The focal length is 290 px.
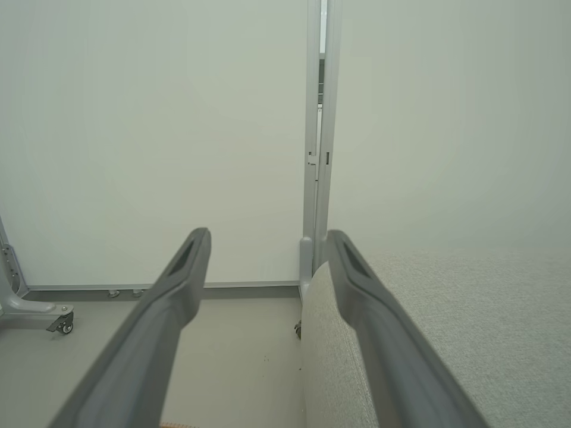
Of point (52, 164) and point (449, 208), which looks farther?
point (449, 208)

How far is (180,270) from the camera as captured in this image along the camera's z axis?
8.9 cm

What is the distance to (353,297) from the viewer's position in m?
0.09

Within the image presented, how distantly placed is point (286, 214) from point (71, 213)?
66.6 cm

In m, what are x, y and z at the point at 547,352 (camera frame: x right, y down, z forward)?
(0.282, 0.150, 0.327)

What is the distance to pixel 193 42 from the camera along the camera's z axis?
0.72 meters

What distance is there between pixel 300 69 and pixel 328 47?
8.6cm

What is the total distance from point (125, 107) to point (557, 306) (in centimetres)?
95.7

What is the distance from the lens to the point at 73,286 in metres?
0.92

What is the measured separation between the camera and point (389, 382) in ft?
0.20

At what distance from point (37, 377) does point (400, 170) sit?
113.0cm

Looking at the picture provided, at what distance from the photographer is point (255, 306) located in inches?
37.94

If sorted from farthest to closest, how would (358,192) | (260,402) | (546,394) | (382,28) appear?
(358,192) > (382,28) > (260,402) > (546,394)

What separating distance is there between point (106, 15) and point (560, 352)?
1.04m

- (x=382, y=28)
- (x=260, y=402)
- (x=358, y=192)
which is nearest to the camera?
(x=260, y=402)

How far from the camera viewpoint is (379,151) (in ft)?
2.80

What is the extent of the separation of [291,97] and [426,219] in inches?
21.68

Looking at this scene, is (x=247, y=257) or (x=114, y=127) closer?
(x=114, y=127)

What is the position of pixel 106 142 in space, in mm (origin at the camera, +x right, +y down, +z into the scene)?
(-507, -202, 775)

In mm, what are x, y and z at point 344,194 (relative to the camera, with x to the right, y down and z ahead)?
(172, -58, 888)

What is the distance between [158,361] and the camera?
6.6 cm

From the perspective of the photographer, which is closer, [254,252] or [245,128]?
[245,128]

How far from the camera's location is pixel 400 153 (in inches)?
33.79
